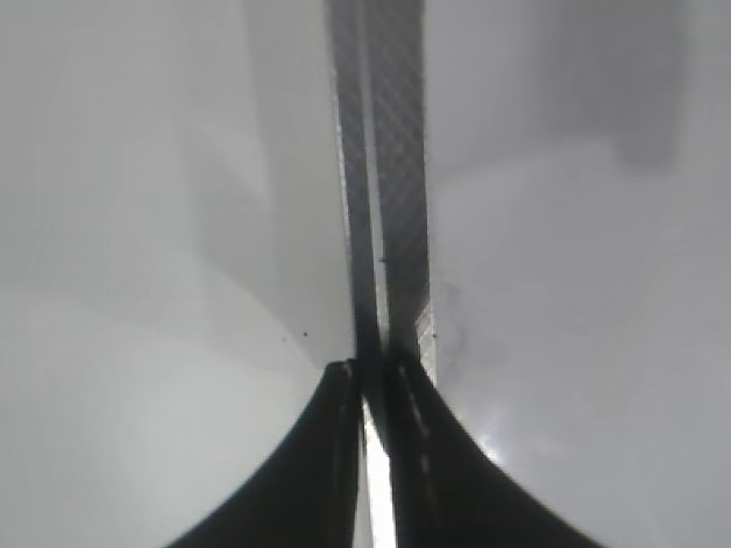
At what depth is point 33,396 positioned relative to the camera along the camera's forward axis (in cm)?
13.0

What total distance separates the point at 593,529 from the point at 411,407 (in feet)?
0.265

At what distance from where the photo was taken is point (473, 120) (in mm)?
110

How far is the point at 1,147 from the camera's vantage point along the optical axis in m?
0.110

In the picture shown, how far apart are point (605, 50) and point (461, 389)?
0.076 m

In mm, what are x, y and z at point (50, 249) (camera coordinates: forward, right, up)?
(118, -64, 5)

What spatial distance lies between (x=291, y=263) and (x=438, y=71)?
48 mm

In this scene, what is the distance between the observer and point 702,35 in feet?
0.345

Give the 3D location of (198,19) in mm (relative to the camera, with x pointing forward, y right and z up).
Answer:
(103, -30, 46)

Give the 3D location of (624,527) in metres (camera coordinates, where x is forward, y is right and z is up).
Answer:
(0.146, 0.064, -0.063)

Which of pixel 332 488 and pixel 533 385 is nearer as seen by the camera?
pixel 332 488

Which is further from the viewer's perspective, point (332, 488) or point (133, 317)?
point (133, 317)

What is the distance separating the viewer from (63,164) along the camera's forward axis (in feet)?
0.366

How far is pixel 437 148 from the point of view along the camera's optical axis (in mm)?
111

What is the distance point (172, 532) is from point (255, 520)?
0.091 meters

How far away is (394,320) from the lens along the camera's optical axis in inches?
4.85

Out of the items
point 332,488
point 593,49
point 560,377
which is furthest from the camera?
point 560,377

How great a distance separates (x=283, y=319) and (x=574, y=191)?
0.066 meters

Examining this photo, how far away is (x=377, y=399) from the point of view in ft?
0.423

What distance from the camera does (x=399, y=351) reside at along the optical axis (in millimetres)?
125

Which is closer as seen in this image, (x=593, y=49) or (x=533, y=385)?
(x=593, y=49)

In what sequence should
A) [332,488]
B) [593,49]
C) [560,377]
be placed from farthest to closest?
1. [560,377]
2. [593,49]
3. [332,488]

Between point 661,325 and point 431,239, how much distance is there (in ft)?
0.179
